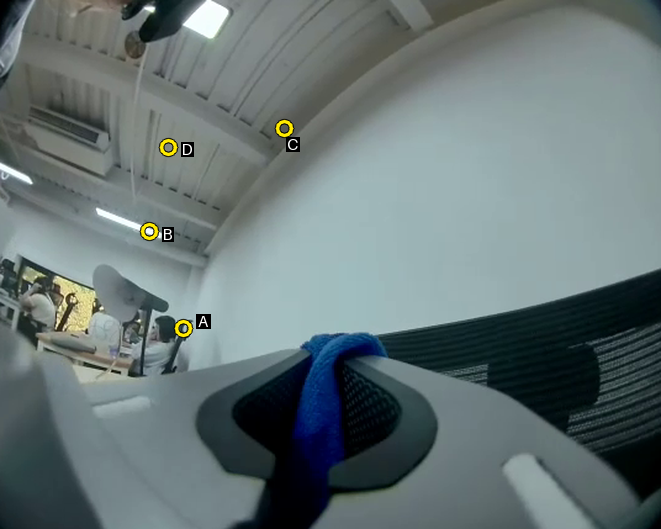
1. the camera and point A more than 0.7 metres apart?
Yep.
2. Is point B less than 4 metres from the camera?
Yep.
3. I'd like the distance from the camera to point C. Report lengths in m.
Approx. 1.57 metres.
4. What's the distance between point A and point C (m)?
Approx. 2.28 metres.
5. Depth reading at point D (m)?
Approx. 1.54 metres.
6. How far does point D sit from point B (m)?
Approx. 1.37 metres.
